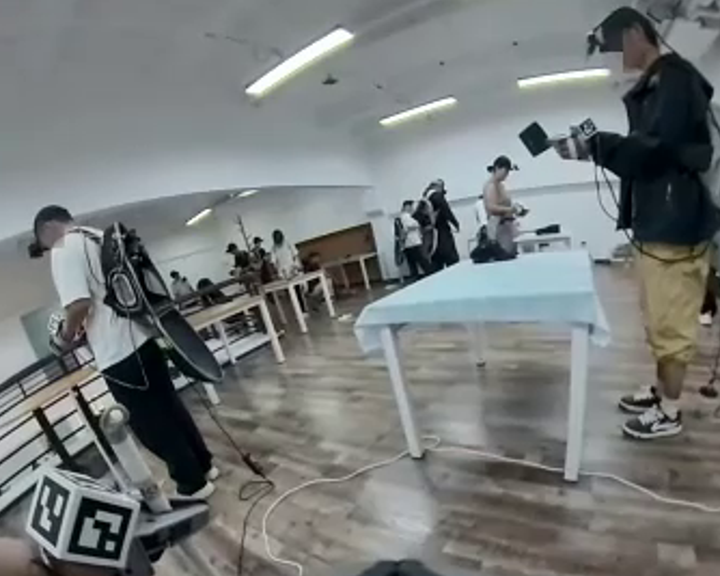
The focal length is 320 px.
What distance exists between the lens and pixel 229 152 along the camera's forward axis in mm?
4327

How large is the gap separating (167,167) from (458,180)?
4467 millimetres

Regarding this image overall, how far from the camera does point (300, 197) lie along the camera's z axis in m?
6.88

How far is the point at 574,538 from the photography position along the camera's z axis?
69.8cm

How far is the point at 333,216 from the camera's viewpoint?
701.9 cm

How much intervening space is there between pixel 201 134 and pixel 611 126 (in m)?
5.79

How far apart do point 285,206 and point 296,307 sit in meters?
3.17

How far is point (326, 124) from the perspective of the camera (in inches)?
226.56

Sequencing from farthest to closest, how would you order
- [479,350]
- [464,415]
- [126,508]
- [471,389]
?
[479,350], [471,389], [464,415], [126,508]

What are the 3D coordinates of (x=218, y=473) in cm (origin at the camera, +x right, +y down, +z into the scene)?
(-86.8, 102.1, 163.6)

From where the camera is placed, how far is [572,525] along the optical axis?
748mm

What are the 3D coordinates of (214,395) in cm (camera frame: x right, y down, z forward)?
(-136.4, 91.6, 279.5)

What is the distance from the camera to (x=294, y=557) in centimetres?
93.8

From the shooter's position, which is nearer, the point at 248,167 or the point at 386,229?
the point at 248,167

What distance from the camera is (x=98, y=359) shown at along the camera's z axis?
130.2cm

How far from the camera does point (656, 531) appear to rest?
58.9 cm

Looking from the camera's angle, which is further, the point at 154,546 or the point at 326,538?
the point at 326,538

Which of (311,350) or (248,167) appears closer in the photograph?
(311,350)

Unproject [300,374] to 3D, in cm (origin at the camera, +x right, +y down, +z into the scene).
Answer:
(-56.1, 77.3, 294.2)

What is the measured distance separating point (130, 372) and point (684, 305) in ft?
7.80

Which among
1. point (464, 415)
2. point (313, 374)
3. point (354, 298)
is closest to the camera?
point (464, 415)

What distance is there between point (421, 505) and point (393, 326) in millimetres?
732

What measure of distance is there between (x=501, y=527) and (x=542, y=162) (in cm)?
577.5
